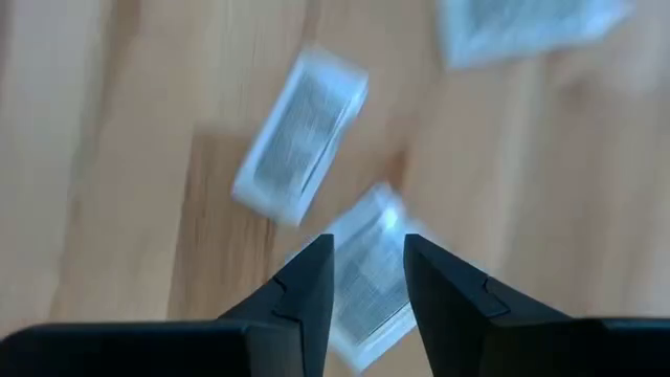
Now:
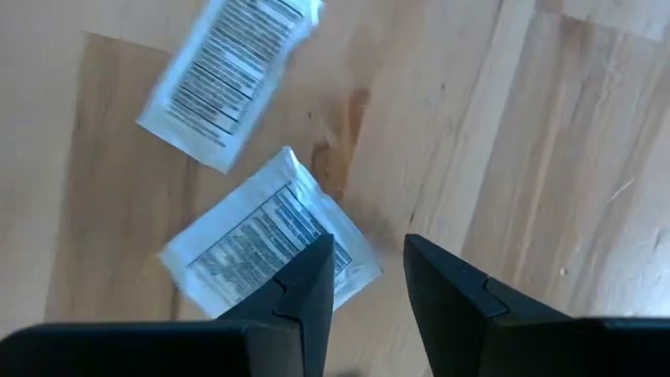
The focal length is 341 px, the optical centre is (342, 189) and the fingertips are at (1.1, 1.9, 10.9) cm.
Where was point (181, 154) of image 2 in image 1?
[263, 218]
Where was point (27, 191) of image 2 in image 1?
[151, 249]
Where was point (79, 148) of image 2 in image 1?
[188, 214]
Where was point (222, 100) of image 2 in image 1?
[294, 166]
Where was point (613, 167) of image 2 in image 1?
[629, 200]
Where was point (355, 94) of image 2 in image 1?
[397, 153]
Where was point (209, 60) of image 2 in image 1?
[284, 135]
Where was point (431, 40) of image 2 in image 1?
[456, 105]
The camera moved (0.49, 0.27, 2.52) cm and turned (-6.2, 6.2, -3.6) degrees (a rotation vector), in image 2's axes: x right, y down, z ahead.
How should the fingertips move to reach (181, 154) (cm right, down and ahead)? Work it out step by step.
Match in image 1: (263, 218)
Lens distortion: small
With the camera's turn undone = (263, 218) rotated by (6.2, -6.2, 3.6) degrees = (223, 175)
Parallax in x = 223 - 181 = 42 px
Pixels from centre = 223 - 342 = -119 px
Depth = (focal length * move right - pixels from centre * move ahead) / parallax = (341 * 0.49 - (-119) * 2.52) / 42 = (167.09 - (-299.88)) / 42 = 466.97 / 42 = 11.1 cm
Right of the camera = (x - centre x) * depth / focal length = (181 - 342) * 11.1 / 341 = -5.2 cm
Down from the camera = (y - centre y) * depth / focal length = (154 - 189) * 11.1 / 341 = -1.1 cm
From the fingertips = (right, down, depth) - fingertips = (-5.2, -1.1, 11.1) - (1.1, 1.9, 10.9) = (-6.3, -3.0, 0.2) cm
Would closing now pinch that exact spot? no
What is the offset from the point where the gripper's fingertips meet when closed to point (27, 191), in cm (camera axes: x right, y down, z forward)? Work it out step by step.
Match in image 1: (151, 249)
Lens distortion: small
With the camera's turn undone = (151, 249) rotated by (6.2, -6.2, 3.6) degrees = (99, 200)
Parallax in x = 99 - 27 = 72 px
Pixels from centre = 99 - 342 = -243 px
Depth = (focal length * move right - pixels from centre * move ahead) / parallax = (341 * 0.49 - (-243) * 2.52) / 72 = (167.09 - (-612.36)) / 72 = 779.45 / 72 = 10.8 cm
Right of the camera = (x - centre x) * depth / focal length = (27 - 342) * 10.8 / 341 = -10.0 cm
Down from the camera = (y - centre y) * depth / focal length = (191 - 189) * 10.8 / 341 = 0.1 cm
From the fingertips = (right, down, depth) - fingertips = (-10.0, 0.1, 10.8) - (1.1, 1.9, 10.9) = (-11.1, -1.8, -0.1) cm
Would closing now pinch that exact spot? no
